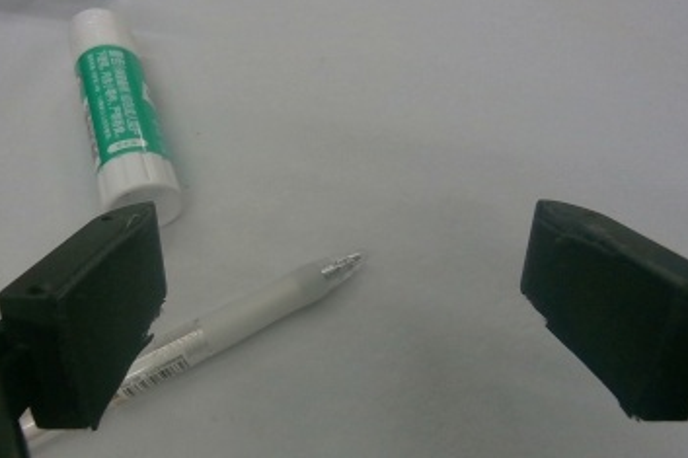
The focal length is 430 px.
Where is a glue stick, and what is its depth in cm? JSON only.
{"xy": [123, 112], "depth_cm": 14.5}
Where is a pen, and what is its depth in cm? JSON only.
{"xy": [232, 316], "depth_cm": 12.6}
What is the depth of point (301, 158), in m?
0.16
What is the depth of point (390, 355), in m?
0.13
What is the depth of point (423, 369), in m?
0.12
